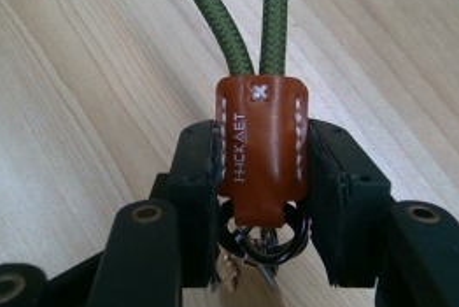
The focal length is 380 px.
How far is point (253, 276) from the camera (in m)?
0.16
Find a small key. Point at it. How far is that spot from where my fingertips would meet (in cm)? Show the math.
Where the fingertips would meet: pixel (259, 151), depth ≈ 11.2 cm
Small key: pixel (251, 300), depth ≈ 16.2 cm
Ahead = object depth − fingertip depth = 16.2 − 11.2 = 5.0 cm
Right of the fingertips ≈ 0.1 cm
Down from the fingertips ≈ 6.6 cm
Total distance = √(ahead² + right² + down²) = √(5.0² + 0.1² + 6.6²) = 8.3 cm
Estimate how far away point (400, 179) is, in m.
0.17
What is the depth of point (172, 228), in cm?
6.6
